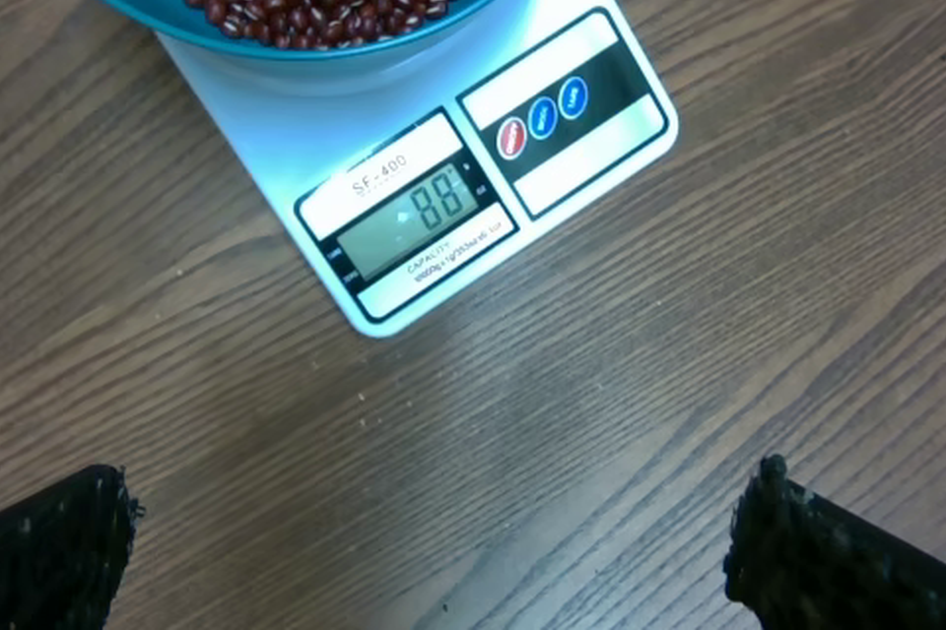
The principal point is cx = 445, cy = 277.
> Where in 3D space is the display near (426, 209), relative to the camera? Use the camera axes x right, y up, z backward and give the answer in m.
(-0.007, 0.026, -0.245)
